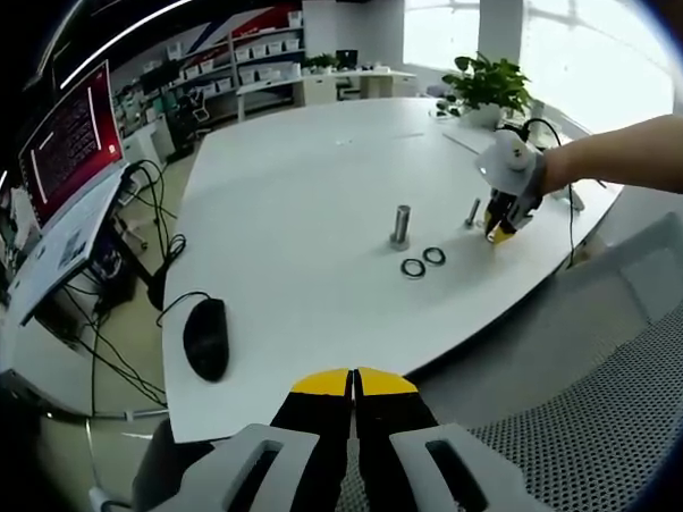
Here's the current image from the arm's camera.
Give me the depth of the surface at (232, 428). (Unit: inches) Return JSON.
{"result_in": 7.8}
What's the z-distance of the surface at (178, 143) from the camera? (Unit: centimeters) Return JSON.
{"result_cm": 307.0}
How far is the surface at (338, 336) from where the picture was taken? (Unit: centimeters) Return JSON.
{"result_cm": 27.3}
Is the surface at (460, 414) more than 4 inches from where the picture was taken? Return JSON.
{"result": true}
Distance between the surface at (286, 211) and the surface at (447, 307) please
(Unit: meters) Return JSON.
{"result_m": 0.321}
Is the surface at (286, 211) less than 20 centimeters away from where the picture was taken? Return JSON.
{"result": false}
